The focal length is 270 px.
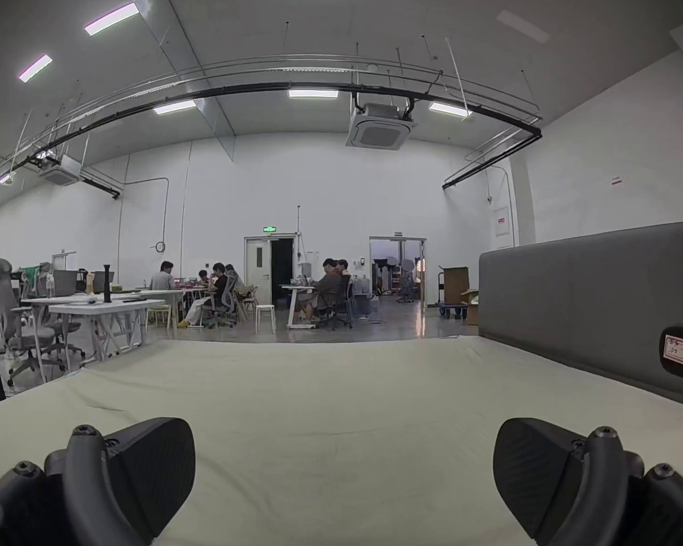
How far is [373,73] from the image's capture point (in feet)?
11.579

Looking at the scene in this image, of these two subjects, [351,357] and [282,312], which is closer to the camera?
[351,357]

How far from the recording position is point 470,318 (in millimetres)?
4647

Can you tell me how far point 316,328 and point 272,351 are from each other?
3.469 meters

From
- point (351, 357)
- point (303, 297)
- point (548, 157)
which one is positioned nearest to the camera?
point (351, 357)

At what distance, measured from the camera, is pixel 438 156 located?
303.96 inches

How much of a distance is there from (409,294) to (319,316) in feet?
12.164

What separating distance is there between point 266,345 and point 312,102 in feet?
21.503

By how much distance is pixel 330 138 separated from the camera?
7390mm

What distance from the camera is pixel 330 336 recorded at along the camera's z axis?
396.3cm

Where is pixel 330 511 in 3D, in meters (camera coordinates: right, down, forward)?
(-0.016, 0.347, 0.284)

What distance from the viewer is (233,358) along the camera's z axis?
108.6 centimetres

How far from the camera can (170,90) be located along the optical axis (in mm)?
4251

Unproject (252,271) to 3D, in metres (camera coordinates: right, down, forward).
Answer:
(-2.458, -0.069, 7.098)

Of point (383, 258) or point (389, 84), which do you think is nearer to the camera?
point (389, 84)

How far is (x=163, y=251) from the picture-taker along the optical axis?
6.695 metres

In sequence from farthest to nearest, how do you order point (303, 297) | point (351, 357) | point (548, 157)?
1. point (548, 157)
2. point (303, 297)
3. point (351, 357)

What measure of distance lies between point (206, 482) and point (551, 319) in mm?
1274

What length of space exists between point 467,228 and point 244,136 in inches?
292.61

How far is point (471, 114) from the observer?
19.321ft

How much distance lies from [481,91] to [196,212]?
8064 mm

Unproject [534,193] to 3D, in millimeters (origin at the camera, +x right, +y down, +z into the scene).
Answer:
(5864, -2515, 6532)

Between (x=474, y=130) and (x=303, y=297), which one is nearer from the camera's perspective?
(x=303, y=297)
